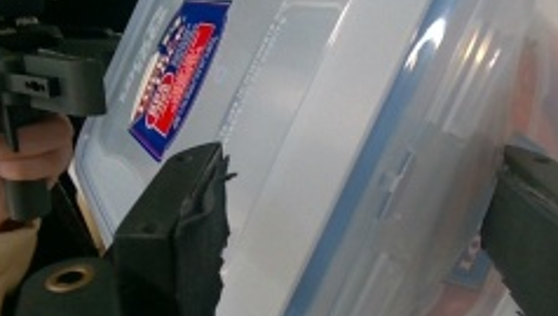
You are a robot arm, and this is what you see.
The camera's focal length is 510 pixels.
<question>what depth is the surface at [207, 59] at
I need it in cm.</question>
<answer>15.0</answer>
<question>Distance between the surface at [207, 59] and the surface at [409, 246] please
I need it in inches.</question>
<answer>3.4</answer>
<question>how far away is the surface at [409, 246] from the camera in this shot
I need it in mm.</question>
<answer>89</answer>
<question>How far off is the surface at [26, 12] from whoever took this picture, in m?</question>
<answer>0.291</answer>
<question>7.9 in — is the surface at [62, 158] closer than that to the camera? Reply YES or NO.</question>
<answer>NO</answer>
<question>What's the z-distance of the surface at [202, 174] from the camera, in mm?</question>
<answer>86</answer>
